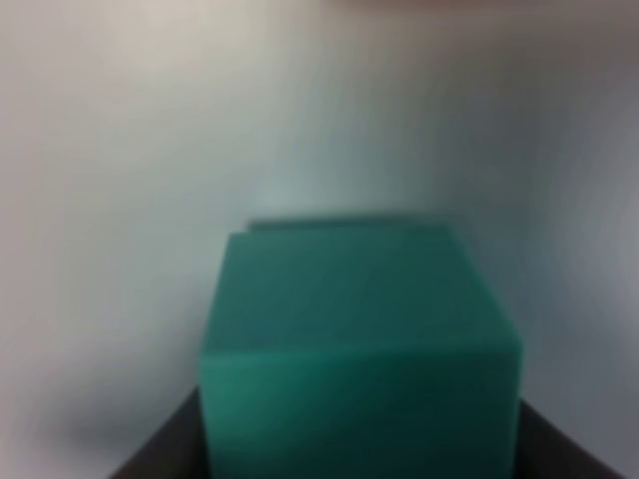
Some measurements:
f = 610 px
Pixel column 287, row 403 is at a depth of 0.089m.
From where the picture was taken, pixel column 459, row 103 is about 0.124m away.
The camera is separated from pixel column 77, row 150 by 0.125m.
Pixel column 77, row 150 lies at a distance from pixel column 459, row 103 of about 0.078m.
